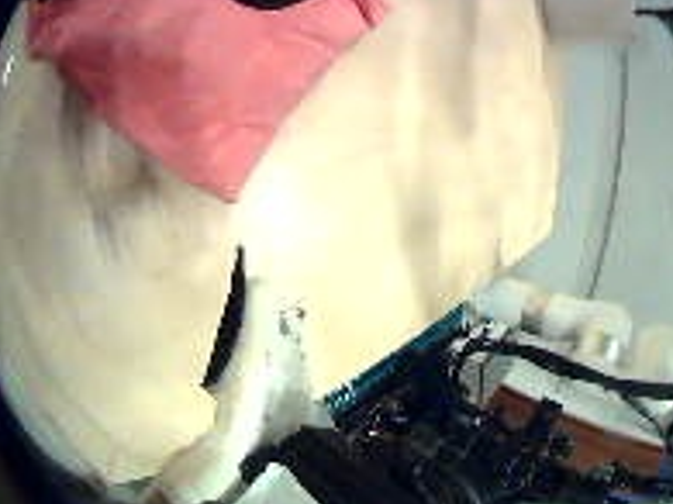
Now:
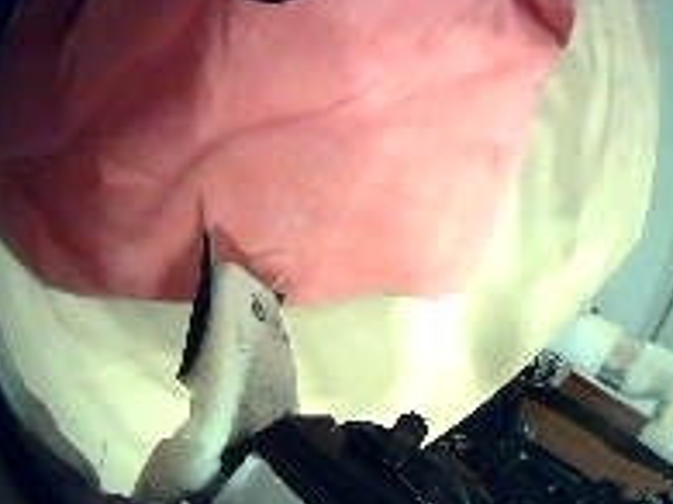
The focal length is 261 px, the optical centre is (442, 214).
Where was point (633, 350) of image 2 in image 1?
[544, 298]
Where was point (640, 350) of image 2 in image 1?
[550, 298]
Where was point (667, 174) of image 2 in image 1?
[575, 196]
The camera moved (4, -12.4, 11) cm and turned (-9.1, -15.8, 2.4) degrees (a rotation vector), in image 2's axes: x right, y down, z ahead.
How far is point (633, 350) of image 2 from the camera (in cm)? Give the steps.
Match in image 1: (544, 298)
Lens distortion: too large to triangulate
Estimated depth ≈ 30.2 cm
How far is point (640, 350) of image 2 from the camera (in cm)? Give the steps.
Match in image 1: (550, 298)
Lens distortion: too large to triangulate
Estimated depth ≈ 29.7 cm
